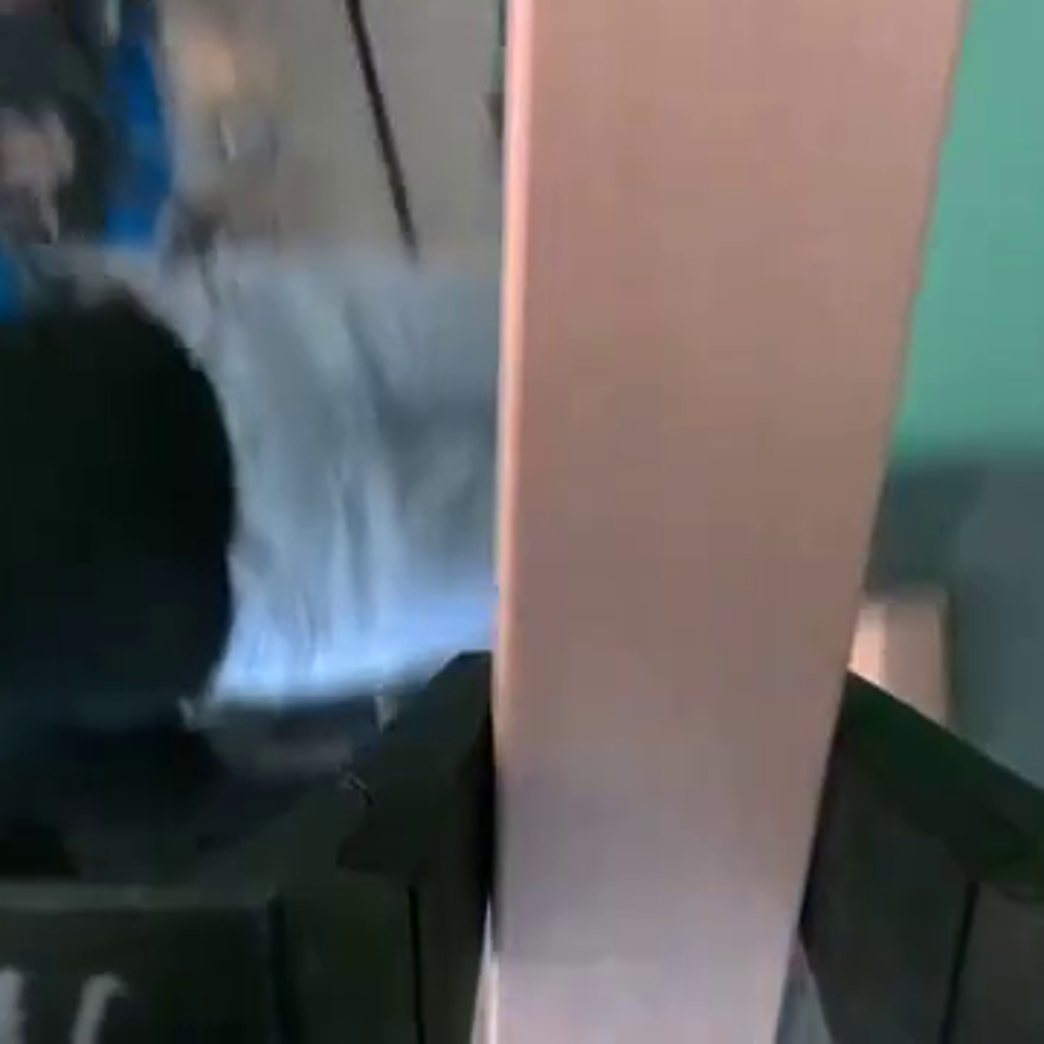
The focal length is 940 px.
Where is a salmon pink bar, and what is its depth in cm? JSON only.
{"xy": [711, 462], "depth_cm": 6.9}
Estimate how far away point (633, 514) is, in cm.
7.1
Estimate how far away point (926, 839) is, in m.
0.066
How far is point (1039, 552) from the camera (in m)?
0.254
